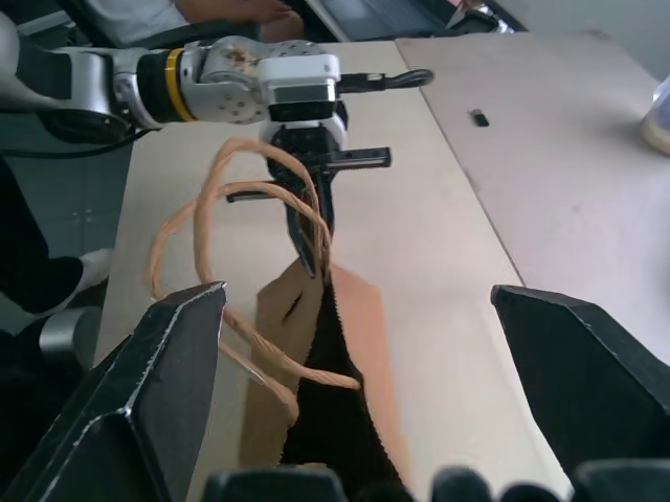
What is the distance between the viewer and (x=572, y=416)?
0.241 ft

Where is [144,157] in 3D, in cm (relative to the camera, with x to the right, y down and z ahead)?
(-21.0, -10.6, 46.7)

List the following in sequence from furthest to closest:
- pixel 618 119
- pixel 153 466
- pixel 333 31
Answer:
1. pixel 333 31
2. pixel 618 119
3. pixel 153 466

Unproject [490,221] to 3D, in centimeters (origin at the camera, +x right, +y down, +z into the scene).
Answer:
(17.2, -3.2, 44.0)

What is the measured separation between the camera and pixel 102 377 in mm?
63

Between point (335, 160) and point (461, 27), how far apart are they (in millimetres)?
856

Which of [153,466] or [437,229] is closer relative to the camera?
[153,466]

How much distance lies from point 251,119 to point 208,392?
12.04 inches

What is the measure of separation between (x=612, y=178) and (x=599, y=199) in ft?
0.159

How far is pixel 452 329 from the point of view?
35.2 cm

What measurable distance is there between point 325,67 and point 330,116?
0.031 m

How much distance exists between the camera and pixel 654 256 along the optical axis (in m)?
0.424

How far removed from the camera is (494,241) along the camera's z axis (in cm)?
42.3

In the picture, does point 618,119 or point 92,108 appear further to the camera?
point 618,119

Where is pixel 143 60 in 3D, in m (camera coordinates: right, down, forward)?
(-0.152, -0.156, 0.335)

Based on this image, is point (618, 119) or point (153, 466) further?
point (618, 119)

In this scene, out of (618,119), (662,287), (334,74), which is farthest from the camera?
(618,119)

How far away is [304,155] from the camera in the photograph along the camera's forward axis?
0.284 metres

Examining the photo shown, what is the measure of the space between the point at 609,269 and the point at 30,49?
0.537 meters

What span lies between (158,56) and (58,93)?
3.21 inches

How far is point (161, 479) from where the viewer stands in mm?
63

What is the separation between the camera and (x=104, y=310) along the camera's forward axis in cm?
35.2

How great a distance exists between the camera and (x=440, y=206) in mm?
448
